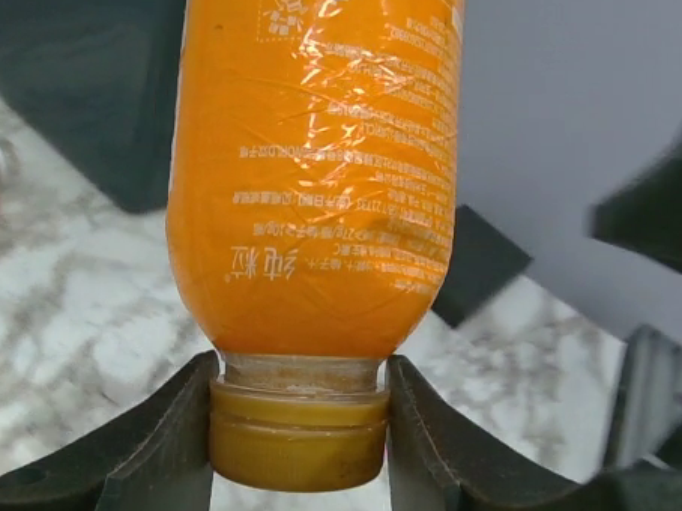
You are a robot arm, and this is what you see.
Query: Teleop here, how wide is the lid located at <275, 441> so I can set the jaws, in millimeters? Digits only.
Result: 18
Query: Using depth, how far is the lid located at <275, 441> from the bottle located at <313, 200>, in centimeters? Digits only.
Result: 4.7
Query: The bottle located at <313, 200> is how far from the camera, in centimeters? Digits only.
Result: 10.8
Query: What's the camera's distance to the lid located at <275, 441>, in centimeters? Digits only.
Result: 11.4
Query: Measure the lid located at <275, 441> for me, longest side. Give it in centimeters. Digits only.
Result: 3.6
